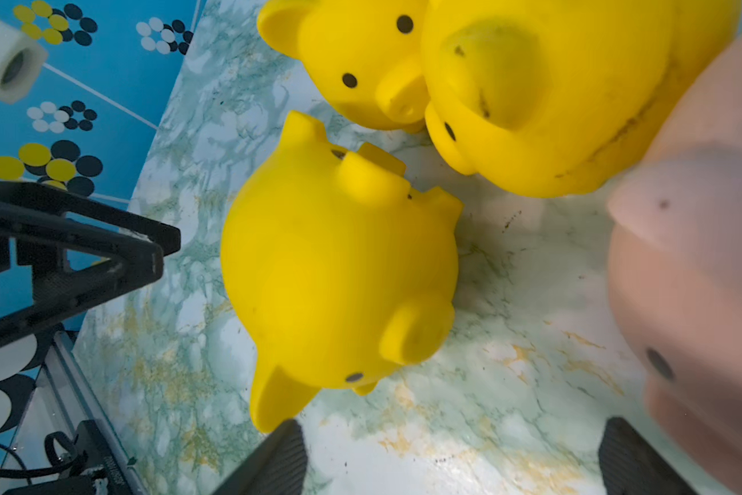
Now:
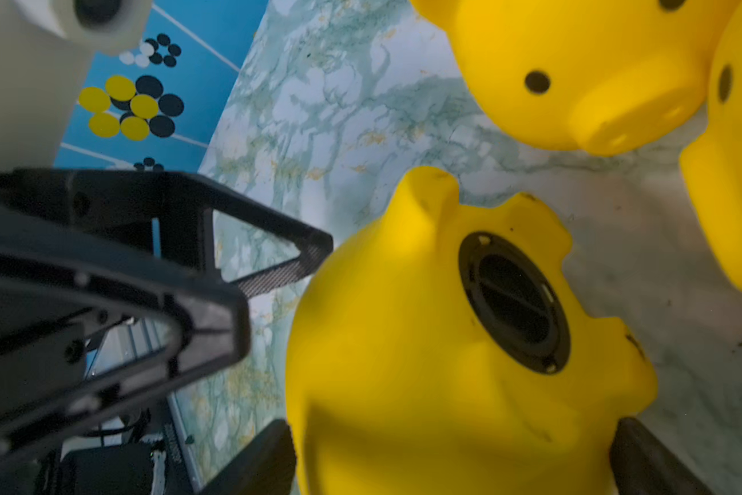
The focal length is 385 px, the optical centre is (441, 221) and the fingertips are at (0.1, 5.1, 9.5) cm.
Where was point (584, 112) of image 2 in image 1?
[380, 95]
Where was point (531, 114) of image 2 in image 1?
[354, 101]
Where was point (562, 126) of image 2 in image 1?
[374, 107]
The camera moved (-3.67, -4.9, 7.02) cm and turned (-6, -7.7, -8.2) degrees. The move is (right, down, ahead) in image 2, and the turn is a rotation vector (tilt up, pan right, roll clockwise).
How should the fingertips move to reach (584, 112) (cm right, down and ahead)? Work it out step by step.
In image 1: (380, 95)
Lens distortion: small
With the camera's turn undone = (380, 95) rotated by (6, 7.7, 8.2) degrees = (453, 46)
Shift in x = 453 - 584 = -131 px
Pixels from centre = 453 - 441 = 12 px
Depth = (focal length · move right - pixels from centre · move ahead) / shift = (385 · (-3.67) - 12 · 7.02) / (-131) = (-1412.95 - 84.24) / (-131) = -1497.19 / (-131) = 11.4 cm
Right of the camera ≈ 4.2 cm
Down from the camera ≈ -3.0 cm
Offset = (right, down, depth) - fingertips = (4.2, -3.0, 11.4) - (0.1, 5.1, 9.5) = (4.1, -8.1, 1.9) cm
Between the fingers? no
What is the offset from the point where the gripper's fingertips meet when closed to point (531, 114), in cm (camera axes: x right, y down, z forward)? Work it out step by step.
In image 1: (354, 101)
Lens distortion: small
With the camera's turn undone = (354, 101) rotated by (6, 7.7, 8.2) degrees = (426, 50)
Shift in x = 426 - 531 = -105 px
Pixels from centre = 426 - 441 = -15 px
Depth = (focal length · move right - pixels from centre · move ahead) / shift = (385 · (-3.67) - (-15) · 7.02) / (-105) = (-1412.95 - (-105.3)) / (-105) = -1307.65 / (-105) = 12.5 cm
Right of the camera ≈ 2.9 cm
Down from the camera ≈ -3.2 cm
Offset = (right, down, depth) - fingertips = (2.9, -3.2, 12.5) - (0.1, 5.1, 9.5) = (2.8, -8.3, 3.0) cm
Between the fingers? no
